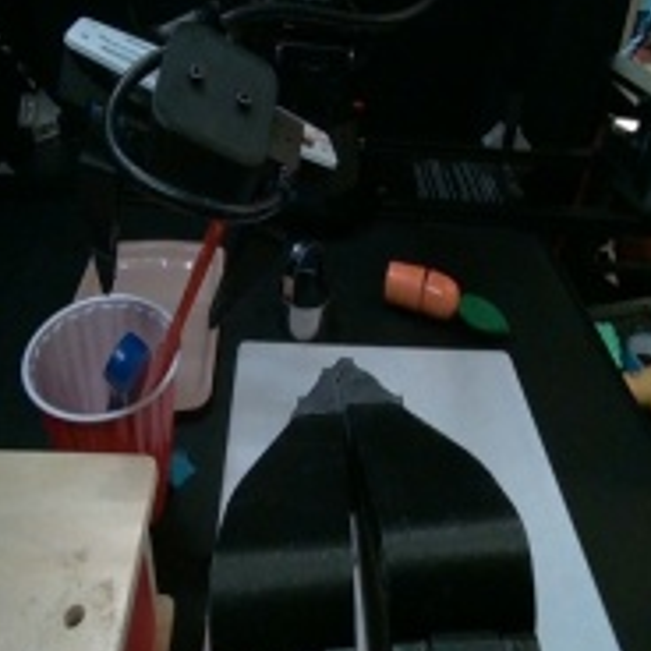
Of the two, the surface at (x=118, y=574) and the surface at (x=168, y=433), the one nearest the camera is the surface at (x=118, y=574).
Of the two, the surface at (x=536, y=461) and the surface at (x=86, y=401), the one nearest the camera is the surface at (x=86, y=401).
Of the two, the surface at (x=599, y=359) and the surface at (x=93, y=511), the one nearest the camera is the surface at (x=93, y=511).
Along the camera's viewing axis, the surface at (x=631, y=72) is 90.5 cm out.
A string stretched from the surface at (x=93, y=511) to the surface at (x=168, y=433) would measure 9.7 cm.
